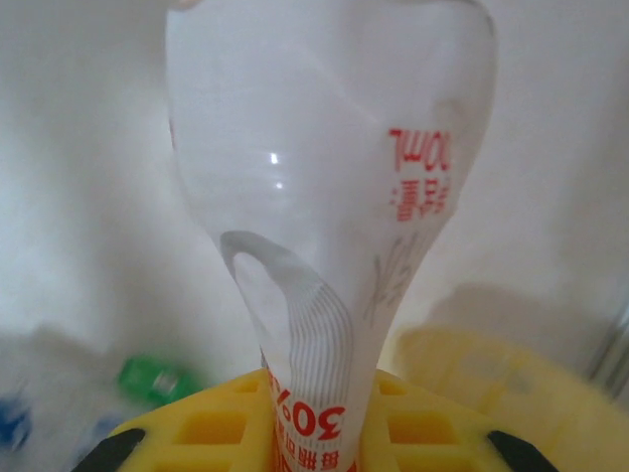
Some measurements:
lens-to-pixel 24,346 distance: 26 inches.
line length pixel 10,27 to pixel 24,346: 20 inches.
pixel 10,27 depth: 21 inches.
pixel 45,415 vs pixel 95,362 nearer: Pixel 45,415.
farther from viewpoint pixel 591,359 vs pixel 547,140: Pixel 591,359.
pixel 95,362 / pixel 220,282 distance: 11 inches.
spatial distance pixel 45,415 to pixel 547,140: 31 inches.
